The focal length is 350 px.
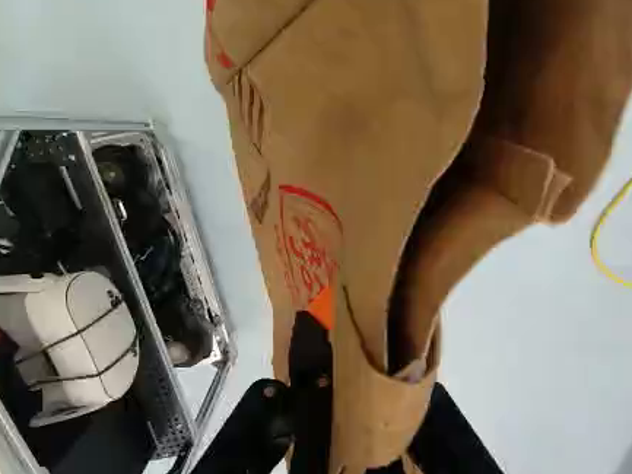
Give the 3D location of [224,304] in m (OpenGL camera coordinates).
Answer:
(-0.221, -0.164, -0.870)

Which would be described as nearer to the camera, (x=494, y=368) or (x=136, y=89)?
(x=136, y=89)

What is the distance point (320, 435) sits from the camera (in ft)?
0.354

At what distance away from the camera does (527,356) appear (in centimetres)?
88.7

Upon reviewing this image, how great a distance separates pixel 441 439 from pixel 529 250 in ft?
2.783

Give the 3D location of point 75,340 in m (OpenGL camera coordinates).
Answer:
(-0.260, -0.113, -0.398)

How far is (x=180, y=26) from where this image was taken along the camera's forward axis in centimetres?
70.4

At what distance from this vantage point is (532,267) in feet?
2.679

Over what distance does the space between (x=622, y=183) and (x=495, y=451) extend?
2.667 feet

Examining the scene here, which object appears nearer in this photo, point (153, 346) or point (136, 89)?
point (153, 346)

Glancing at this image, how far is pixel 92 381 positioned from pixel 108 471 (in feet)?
0.513

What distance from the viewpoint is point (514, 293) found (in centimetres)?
83.8

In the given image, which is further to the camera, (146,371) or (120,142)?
(120,142)

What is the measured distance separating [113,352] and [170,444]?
0.825 ft

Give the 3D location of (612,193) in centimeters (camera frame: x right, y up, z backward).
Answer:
(69.1, 10.2, -75.9)

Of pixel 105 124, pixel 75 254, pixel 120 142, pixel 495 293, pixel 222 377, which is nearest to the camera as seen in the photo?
pixel 75 254

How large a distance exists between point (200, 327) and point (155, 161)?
0.353m

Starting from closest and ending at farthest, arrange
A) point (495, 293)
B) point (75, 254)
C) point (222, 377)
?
point (75, 254) < point (222, 377) < point (495, 293)

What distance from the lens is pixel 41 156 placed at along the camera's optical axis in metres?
0.445

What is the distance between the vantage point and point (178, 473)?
0.554m

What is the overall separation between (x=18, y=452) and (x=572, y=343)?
109.7cm

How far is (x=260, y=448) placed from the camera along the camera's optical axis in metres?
0.120

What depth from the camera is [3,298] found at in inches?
15.84
